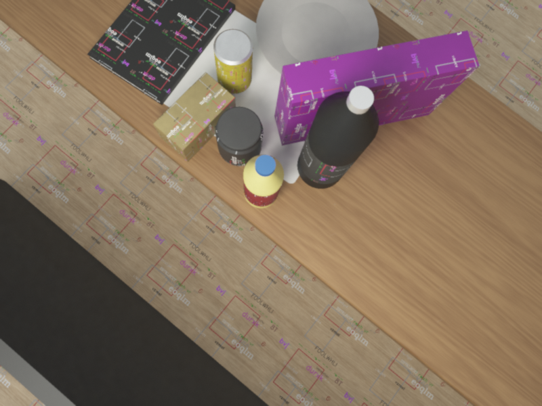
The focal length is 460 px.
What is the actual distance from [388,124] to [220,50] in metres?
0.348

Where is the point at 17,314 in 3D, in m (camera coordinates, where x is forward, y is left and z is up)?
(0.605, 0.331, -0.147)

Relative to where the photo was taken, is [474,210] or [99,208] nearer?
[474,210]

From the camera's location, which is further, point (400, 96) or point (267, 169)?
point (400, 96)

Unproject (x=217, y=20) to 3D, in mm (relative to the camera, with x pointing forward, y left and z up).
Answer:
(896, 103, 353)

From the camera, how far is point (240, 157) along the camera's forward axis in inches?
31.32

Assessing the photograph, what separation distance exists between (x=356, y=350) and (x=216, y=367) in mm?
430

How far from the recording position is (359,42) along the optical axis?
90.8cm

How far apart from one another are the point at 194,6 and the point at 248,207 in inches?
16.08

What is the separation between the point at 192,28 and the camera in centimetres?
89.0

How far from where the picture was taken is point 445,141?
2.920 feet

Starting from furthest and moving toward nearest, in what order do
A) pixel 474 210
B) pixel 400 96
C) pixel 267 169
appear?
pixel 474 210
pixel 400 96
pixel 267 169

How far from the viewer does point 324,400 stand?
4.531 feet

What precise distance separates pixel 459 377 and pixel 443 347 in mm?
57

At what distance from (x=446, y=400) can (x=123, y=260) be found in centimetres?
107.0

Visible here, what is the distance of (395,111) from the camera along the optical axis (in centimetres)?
82.9

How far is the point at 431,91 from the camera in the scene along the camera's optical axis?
0.764 metres

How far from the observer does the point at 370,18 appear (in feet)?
2.988

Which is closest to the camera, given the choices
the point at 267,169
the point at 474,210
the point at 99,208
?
the point at 267,169

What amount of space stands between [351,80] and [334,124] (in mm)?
118

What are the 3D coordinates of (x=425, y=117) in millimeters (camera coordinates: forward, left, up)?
(897, -300, 166)

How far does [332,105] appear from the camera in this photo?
0.609 m

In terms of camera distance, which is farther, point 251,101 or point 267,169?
point 251,101
